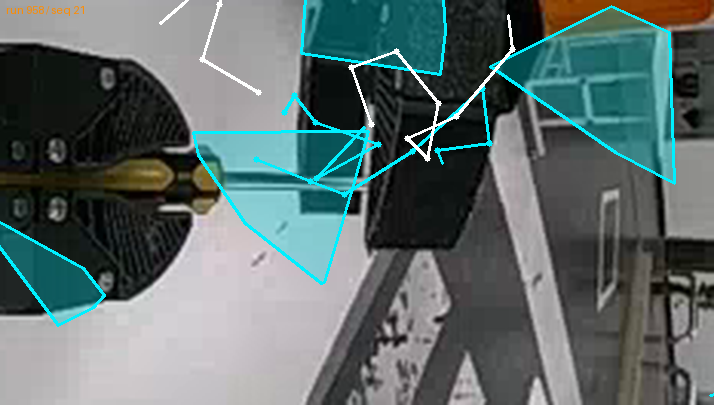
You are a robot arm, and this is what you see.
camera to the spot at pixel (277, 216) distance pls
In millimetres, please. about 555 mm
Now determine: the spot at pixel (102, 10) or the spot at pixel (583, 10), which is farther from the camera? the spot at pixel (583, 10)
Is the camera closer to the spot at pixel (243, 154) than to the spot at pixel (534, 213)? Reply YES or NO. YES
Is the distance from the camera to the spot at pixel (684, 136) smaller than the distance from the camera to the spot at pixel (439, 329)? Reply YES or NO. NO
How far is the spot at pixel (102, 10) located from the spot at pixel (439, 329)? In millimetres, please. about 2522 mm
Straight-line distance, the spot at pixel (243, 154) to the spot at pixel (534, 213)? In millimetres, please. about 3795 mm
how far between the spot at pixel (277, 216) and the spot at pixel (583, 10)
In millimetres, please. about 431 mm
